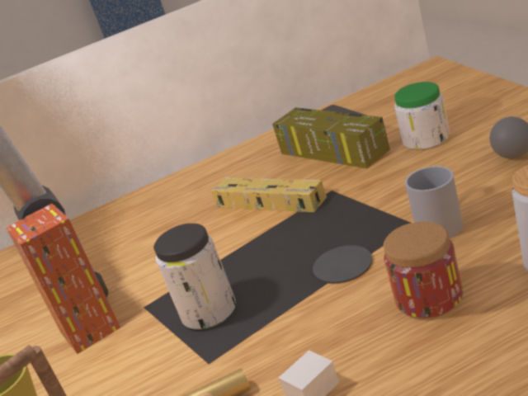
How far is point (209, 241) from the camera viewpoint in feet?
3.487

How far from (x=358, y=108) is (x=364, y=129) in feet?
0.845

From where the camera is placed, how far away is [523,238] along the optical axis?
0.961m

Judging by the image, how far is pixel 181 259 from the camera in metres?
1.032

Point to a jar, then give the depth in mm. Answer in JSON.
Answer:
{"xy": [194, 275], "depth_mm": 1042}

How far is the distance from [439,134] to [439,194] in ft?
0.956

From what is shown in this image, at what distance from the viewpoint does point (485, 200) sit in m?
1.166

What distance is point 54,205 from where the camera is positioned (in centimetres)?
111.2

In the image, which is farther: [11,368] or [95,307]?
[95,307]

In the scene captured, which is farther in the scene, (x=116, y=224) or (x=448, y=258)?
(x=116, y=224)

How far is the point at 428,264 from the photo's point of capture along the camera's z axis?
937 mm

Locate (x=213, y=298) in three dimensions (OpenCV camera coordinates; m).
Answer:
(-0.069, 0.136, 1.066)

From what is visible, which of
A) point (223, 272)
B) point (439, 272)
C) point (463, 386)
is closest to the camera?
point (463, 386)

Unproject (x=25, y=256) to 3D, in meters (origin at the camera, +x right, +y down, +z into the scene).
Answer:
(-0.318, 0.078, 1.049)

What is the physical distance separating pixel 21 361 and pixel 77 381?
26.5 centimetres

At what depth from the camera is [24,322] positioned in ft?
4.077

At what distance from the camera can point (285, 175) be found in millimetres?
1426

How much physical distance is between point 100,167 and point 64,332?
512 millimetres
